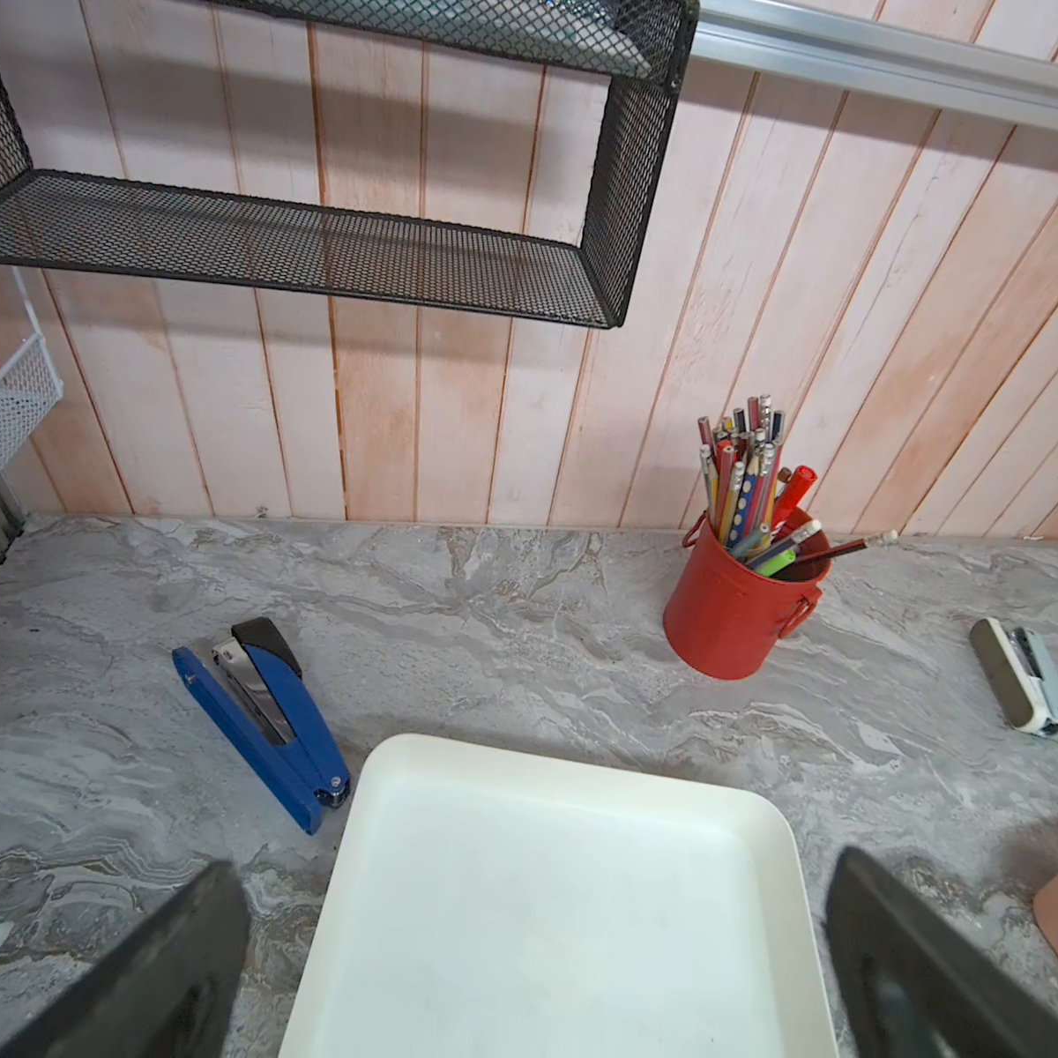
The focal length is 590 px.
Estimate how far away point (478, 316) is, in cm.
46.4
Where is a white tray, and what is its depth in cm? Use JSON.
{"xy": [560, 909], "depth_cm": 34.8}
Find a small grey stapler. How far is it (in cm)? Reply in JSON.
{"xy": [1012, 651], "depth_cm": 51.3}
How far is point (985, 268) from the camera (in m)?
0.490
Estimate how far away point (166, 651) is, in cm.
42.7
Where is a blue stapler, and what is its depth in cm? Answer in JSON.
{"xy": [265, 714], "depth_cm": 38.2}
